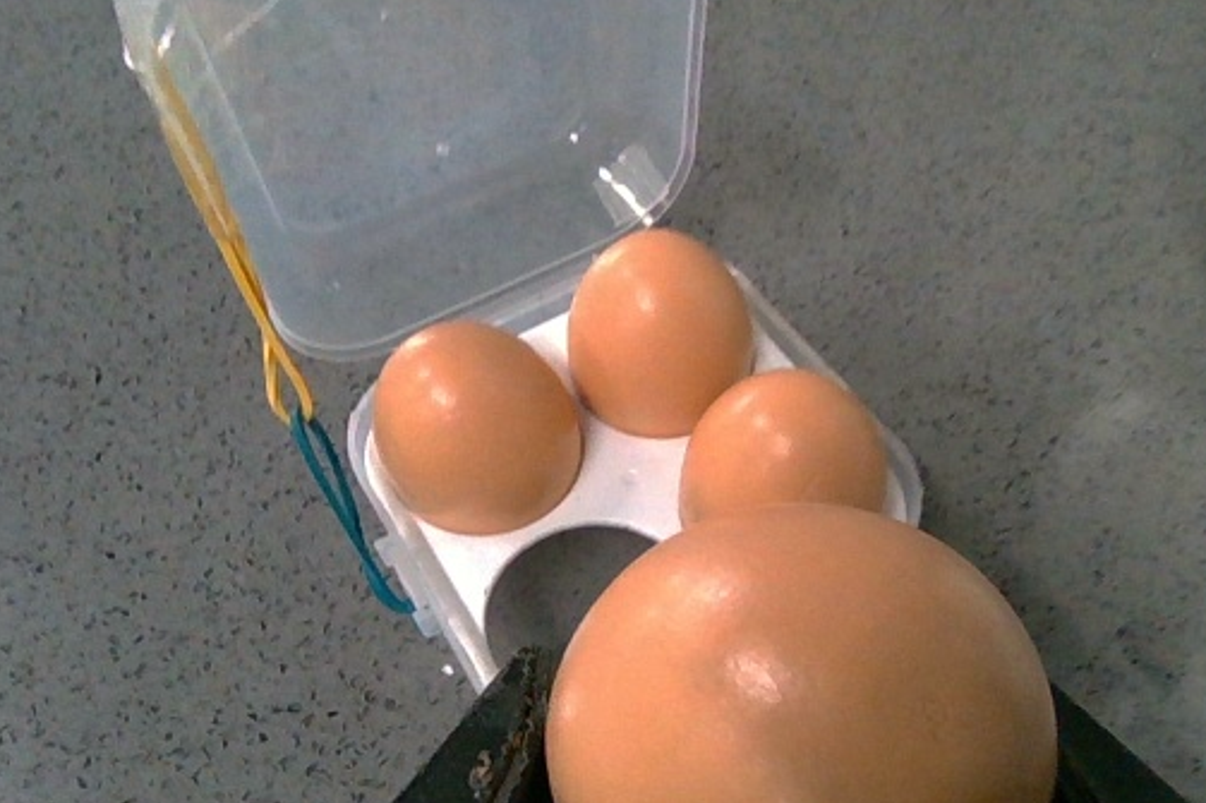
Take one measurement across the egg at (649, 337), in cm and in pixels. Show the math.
Real size ≈ 4.3 cm
Endpoints: (585, 402), (724, 263)
Size in the image = √((724 − 585)² + (402 − 263)²) = 197 px
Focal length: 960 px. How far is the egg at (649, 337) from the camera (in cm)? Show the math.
Depth = focal length × real size ÷ size in the image = 960 × 4.3 ÷ 197 = 21.0 cm
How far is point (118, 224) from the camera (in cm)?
29.1
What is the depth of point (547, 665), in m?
0.096
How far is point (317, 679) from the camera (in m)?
0.211
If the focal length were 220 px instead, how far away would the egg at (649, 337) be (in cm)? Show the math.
Depth = focal length × real size ÷ size in the image = 220 × 4.3 ÷ 197 = 4.8 cm
